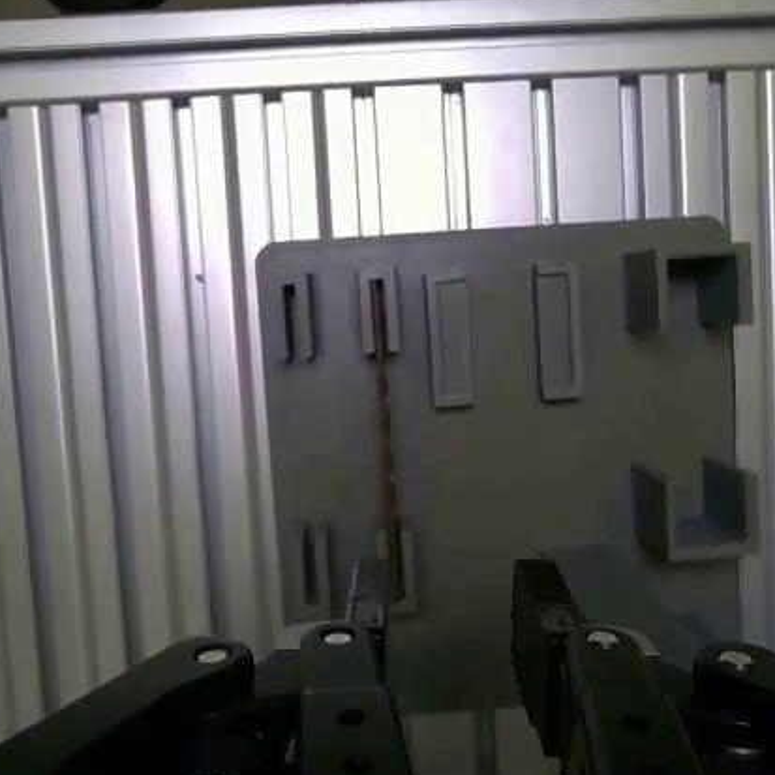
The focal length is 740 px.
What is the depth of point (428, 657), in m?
0.335
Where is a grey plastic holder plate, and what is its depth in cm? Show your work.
Pixel: (563, 404)
Endpoints: (275, 482), (732, 452)
Size in the image = √((732 - 275)² + (482 - 452)²) = 458 px
Physical size ≈ 20.4 cm
Distance = focal length × physical size / size in the image = 740 × 20.4 / 458 = 33.0 cm
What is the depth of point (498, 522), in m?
0.329
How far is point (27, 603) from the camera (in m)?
0.333
